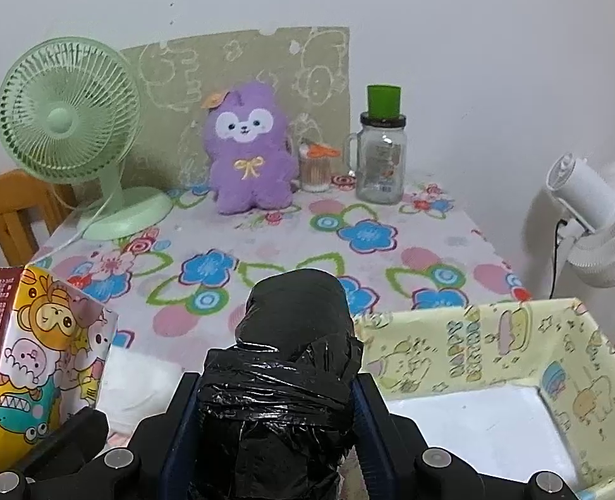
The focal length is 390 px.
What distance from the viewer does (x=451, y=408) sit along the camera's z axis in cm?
28.2

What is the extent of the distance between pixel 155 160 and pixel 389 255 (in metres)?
0.474

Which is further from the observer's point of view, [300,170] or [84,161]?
[300,170]

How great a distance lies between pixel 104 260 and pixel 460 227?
52.1 cm

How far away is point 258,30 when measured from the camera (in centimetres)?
58.9

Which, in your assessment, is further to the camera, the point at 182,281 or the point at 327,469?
the point at 182,281

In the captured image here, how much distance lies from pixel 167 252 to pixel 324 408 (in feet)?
1.518

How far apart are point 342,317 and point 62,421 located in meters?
0.104

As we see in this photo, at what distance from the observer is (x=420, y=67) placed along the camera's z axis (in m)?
0.642

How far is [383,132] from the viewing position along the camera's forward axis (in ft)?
1.846

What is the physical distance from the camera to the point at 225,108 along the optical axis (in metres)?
0.602

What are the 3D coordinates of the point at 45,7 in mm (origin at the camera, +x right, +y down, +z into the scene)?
(-462, -465, 492)

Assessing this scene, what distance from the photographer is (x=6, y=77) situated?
1.205 ft

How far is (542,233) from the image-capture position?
2.771 ft

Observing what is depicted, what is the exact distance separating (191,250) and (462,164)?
0.556m

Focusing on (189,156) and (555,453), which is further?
(189,156)

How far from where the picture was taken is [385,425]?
3.44 inches

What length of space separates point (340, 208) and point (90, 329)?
51.2cm

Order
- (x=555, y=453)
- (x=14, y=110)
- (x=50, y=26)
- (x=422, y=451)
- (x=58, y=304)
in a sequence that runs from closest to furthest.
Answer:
(x=422, y=451) < (x=58, y=304) < (x=555, y=453) < (x=14, y=110) < (x=50, y=26)

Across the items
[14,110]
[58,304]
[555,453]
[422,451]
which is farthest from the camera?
[14,110]

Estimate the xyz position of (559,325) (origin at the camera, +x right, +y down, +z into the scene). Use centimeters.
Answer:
(20.5, 5.5, 26.3)

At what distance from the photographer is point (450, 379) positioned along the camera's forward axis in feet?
0.903

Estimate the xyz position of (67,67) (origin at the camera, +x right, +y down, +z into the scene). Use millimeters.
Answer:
(-299, -244, 390)
